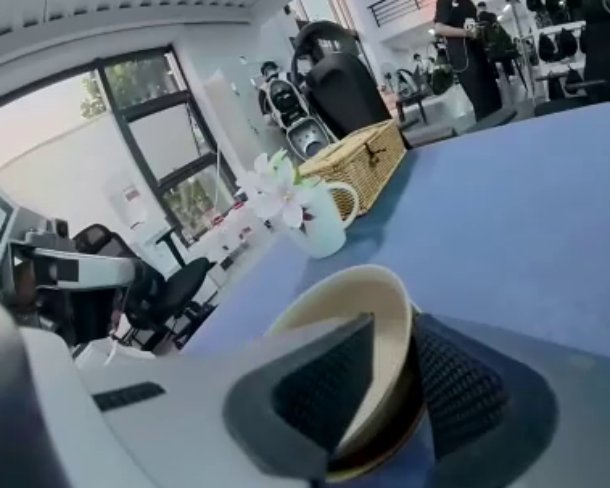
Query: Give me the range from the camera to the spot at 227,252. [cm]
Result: 276.5 cm
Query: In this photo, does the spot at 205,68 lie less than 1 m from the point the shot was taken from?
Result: no
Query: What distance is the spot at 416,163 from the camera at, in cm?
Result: 44.2 cm
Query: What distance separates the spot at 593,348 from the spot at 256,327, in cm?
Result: 31.0 cm
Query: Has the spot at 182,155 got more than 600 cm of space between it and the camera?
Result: no
